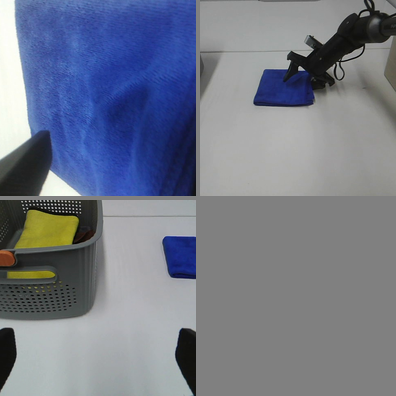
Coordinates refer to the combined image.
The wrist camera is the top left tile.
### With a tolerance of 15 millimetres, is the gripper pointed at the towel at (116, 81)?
no

